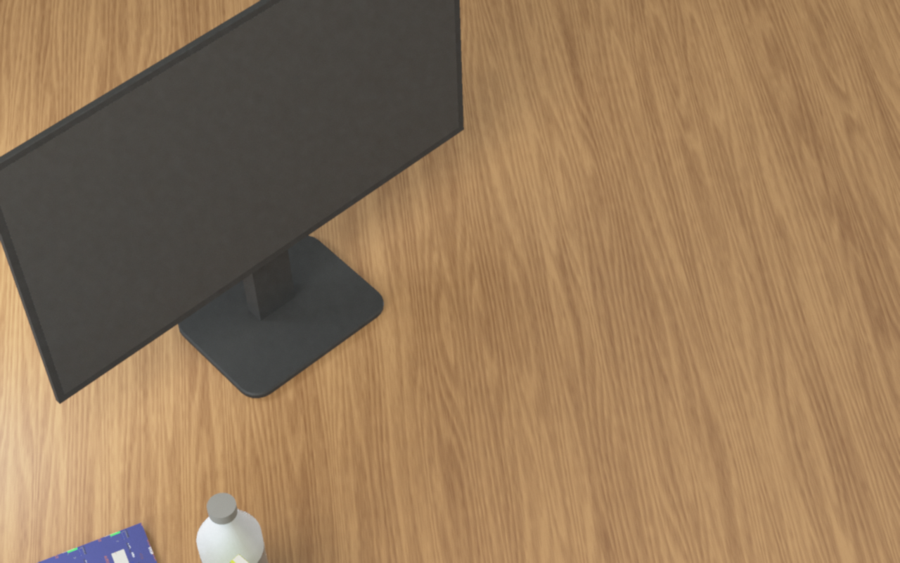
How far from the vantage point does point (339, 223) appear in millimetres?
2309

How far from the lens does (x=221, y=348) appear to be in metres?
2.174

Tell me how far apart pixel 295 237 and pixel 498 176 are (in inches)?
13.70

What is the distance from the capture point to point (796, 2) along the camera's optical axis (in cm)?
255.0

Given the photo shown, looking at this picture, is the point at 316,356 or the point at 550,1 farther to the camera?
the point at 550,1

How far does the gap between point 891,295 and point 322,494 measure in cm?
75.2

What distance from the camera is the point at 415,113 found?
215.2 centimetres

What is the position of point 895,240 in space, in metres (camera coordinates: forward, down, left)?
(2.264, -0.053, -0.570)

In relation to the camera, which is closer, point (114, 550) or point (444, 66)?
point (114, 550)

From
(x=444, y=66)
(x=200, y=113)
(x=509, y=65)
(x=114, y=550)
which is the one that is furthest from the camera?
(x=509, y=65)

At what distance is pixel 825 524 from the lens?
2004 millimetres

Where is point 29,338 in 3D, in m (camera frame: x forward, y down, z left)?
(2.204, 0.071, 0.524)

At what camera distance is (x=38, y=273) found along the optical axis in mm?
1841

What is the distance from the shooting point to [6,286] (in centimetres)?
225.8

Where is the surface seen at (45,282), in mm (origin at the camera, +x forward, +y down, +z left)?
(1857, 1, 425)

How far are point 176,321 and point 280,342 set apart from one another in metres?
0.163

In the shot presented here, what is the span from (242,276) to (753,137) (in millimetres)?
739

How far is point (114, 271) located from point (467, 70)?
73.7cm

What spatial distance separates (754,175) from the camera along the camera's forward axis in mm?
2341

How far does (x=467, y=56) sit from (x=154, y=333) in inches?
27.41

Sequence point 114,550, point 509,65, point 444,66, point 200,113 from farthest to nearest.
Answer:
1. point 509,65
2. point 444,66
3. point 114,550
4. point 200,113

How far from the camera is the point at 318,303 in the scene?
7.262 ft
